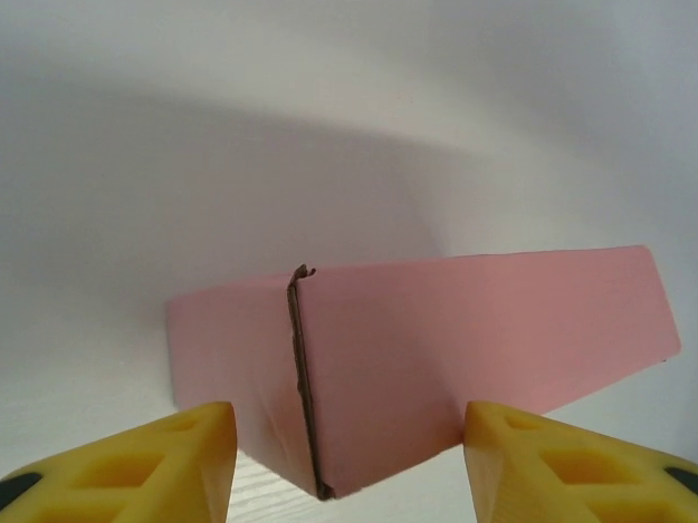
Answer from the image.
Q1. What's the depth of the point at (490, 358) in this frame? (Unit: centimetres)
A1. about 10.8 cm

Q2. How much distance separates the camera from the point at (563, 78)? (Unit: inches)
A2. about 12.5 in

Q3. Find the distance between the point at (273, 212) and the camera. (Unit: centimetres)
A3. about 18.3 cm

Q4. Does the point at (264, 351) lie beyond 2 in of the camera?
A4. yes

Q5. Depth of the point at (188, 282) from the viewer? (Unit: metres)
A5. about 0.162 m

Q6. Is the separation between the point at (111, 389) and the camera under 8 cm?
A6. no

